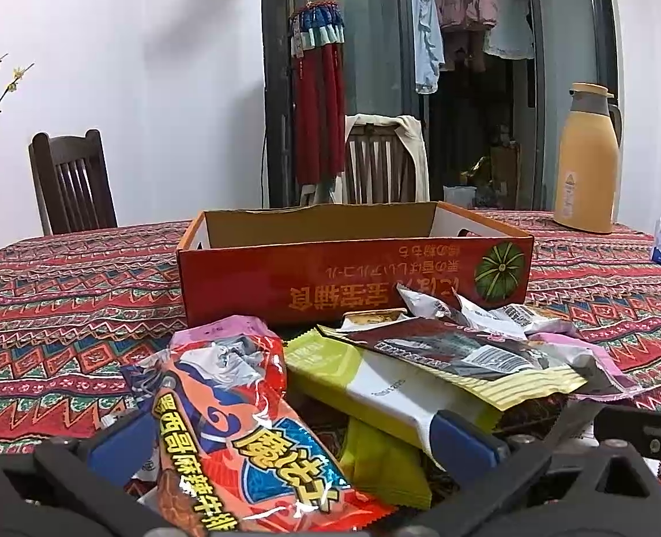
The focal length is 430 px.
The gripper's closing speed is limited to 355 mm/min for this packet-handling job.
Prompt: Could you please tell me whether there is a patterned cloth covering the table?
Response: Yes, a patterned cloth covers the table.

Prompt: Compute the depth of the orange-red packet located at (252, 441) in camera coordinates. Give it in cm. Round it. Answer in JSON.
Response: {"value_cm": 19}

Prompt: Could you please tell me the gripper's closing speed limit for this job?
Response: The gripper's closing speed limit is 355 mm/min.

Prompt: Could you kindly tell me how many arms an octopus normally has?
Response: An octopus normally has eight arms.

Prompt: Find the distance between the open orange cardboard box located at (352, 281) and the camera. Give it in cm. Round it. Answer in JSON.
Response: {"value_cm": 36}

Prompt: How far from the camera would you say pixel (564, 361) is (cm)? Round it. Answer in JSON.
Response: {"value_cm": 21}

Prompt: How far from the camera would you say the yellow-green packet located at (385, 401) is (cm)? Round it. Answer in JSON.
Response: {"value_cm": 20}

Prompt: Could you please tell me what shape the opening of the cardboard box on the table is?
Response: The opening of the cardboard box is rectangular.

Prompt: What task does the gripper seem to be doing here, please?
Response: Sorting or picking up snack packets

